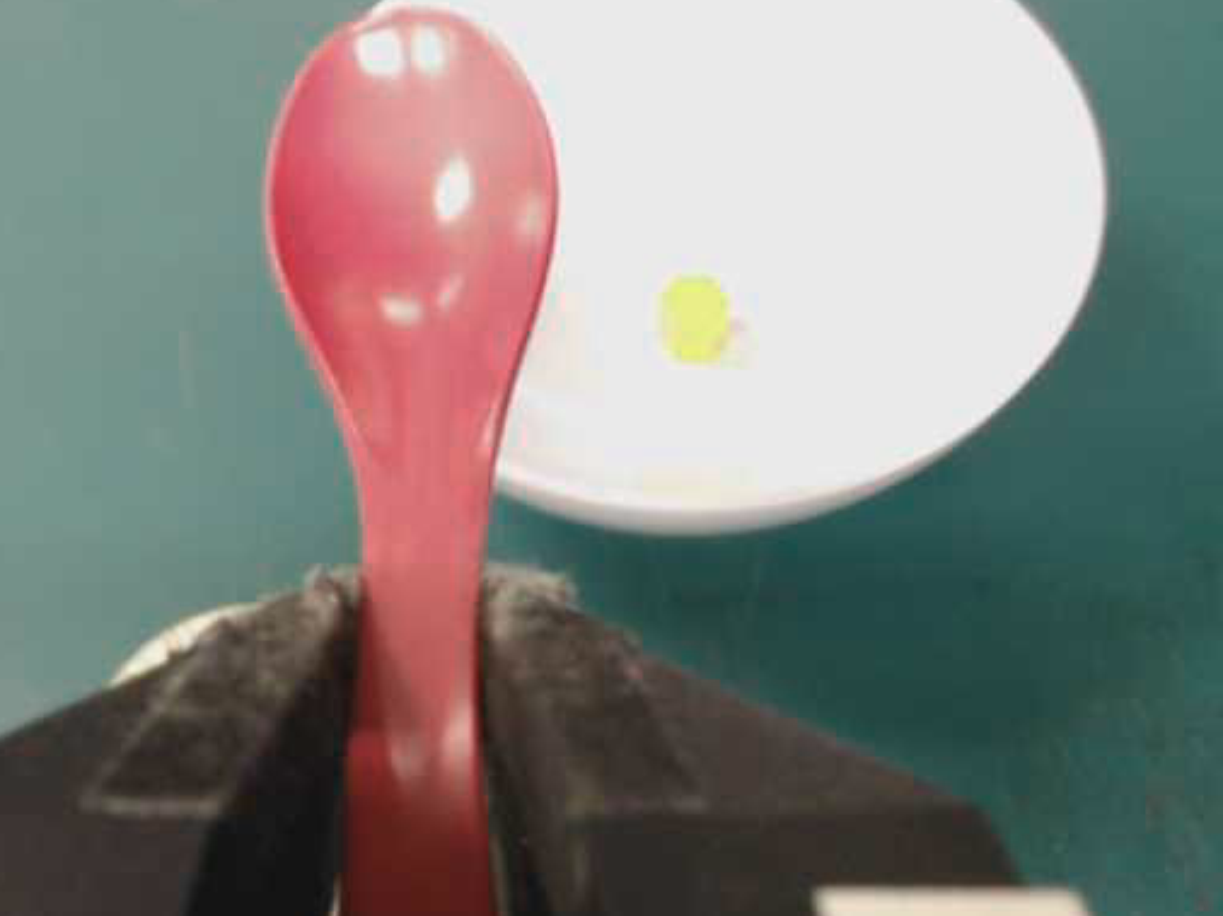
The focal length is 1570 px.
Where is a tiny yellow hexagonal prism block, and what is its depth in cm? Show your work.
Location: (692, 317)
Edges: (696, 274), (696, 363)
Size in the image = 363 - 274 = 89 px
Real size ~ 1.9 cm
Depth = focal length * real size / size in the image = 1570 * 1.9 / 89 = 33.5 cm
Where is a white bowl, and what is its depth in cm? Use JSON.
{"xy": [885, 90], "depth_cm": 33.7}
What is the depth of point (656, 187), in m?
0.360
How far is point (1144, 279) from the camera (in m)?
0.359
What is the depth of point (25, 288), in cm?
38.7
